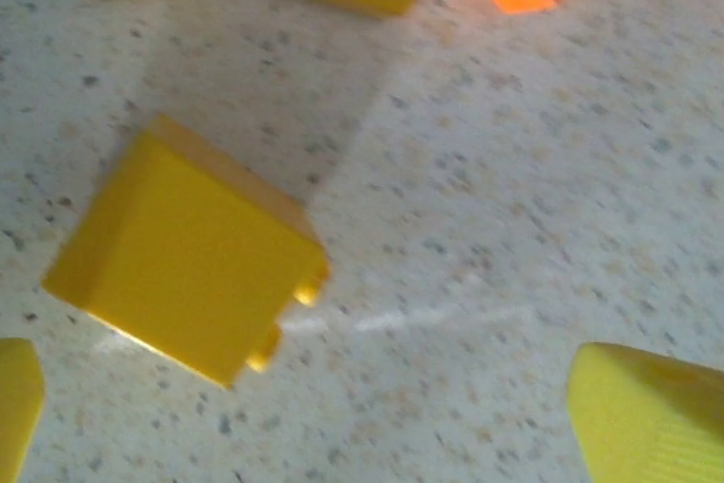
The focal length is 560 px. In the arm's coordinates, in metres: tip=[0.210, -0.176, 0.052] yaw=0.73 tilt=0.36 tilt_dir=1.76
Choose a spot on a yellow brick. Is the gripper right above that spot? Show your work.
Yellow brick: pixel (187, 259)
Where the gripper would land: (289, 336)
Error right in the image ≈ -0.018 m
Error up in the image ≈ 0.019 m
Image right, in the arm's axes = (cos(yaw), sin(yaw)) = (cos(0.73), sin(0.73)) = (0.745, 0.667)
Image up, in the arm's axes = (-sin(yaw), cos(yaw)) = (-0.667, 0.745)
Move = error right × image right + error up × image up = -0.018 × (0.745, 0.667) + 0.019 × (-0.667, 0.745) = (-0.026, 0.002) m
Target = tip + move = (0.210, -0.176) + (-0.026, 0.002) = (0.184, -0.174) m
Length of the move = √((-0.026)² + 0.002²) = 0.026 m
Lined up (within 0.02 m)? 0.026 ≥ 0.02, so no
